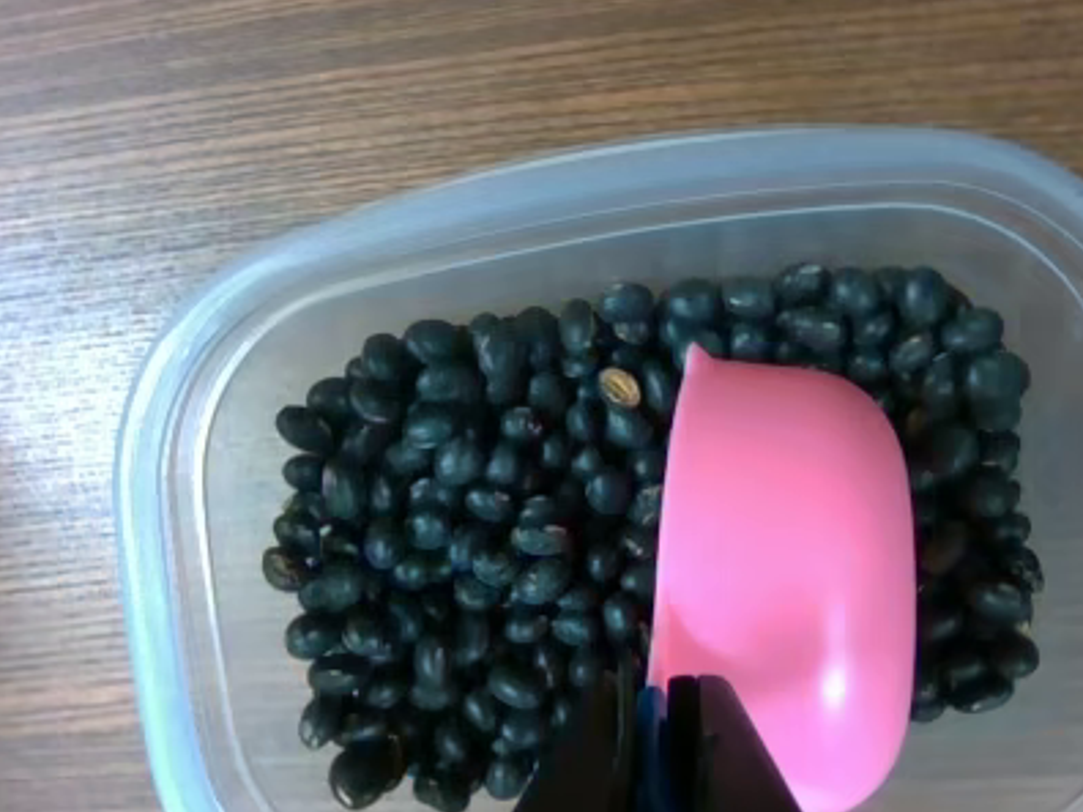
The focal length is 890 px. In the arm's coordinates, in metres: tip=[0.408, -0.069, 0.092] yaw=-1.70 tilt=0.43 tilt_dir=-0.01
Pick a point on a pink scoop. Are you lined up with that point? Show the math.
Pink scoop: at (794, 632)
Spot straight below the gripper: (688, 547)
Error right in the picture: about 0.017 m
Error up in the picture: about 0.002 m
Picture right, in the arm's axes = (cos(yaw), sin(yaw)) = (cos(-1.70), sin(-1.70)) = (-0.129, -0.992)
Picture up, in the arm's axes = (-sin(yaw), cos(yaw)) = (0.992, -0.129)
Move = error right * picture right + error up * picture up = 0.017 * (-0.129, -0.992) + 0.002 * (0.992, -0.129) = (0.000, -0.017) m
Goal = tip + move = (0.408, -0.069) + (0.000, -0.017) = (0.408, -0.086) m
Length of the move = sqrt(0.000^2 + (-0.017)^2) = 0.017 m
Lined up (within 0.02 m)? 0.017 < 0.02, so yes
